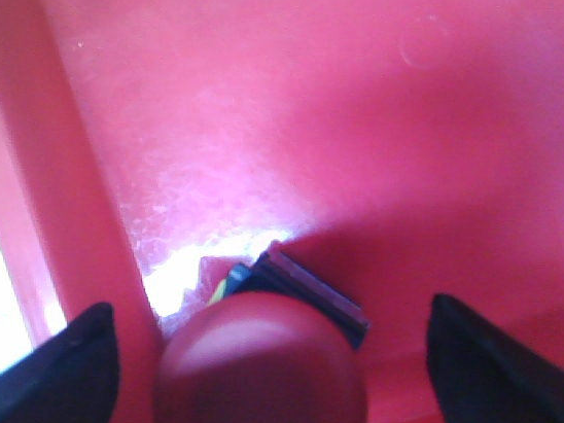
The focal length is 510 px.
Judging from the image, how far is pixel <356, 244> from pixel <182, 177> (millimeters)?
62 millimeters.

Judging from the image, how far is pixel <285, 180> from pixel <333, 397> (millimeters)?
90 millimeters.

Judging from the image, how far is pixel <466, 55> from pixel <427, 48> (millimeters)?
12 millimeters.

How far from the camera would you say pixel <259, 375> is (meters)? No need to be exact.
0.09 meters.

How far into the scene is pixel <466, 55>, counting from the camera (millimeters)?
162 millimeters.

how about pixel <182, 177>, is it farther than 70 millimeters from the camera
Yes.

